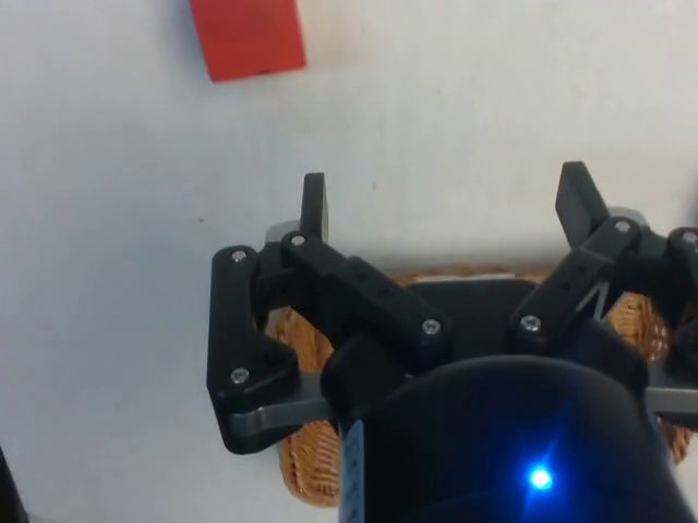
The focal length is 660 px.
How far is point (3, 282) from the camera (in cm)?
44.2
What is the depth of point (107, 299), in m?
0.46
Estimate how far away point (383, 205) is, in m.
0.43
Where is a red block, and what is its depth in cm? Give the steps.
Pixel: (247, 39)
Edge pixels: (200, 42), (300, 26)
Size in the image = √((300 − 200)² + (42 − 26)²) = 101 px
Actual size ≈ 4.8 cm
Depth = focal length × actual size / size in the image = 660 × 4.8 / 101 = 31.4 cm
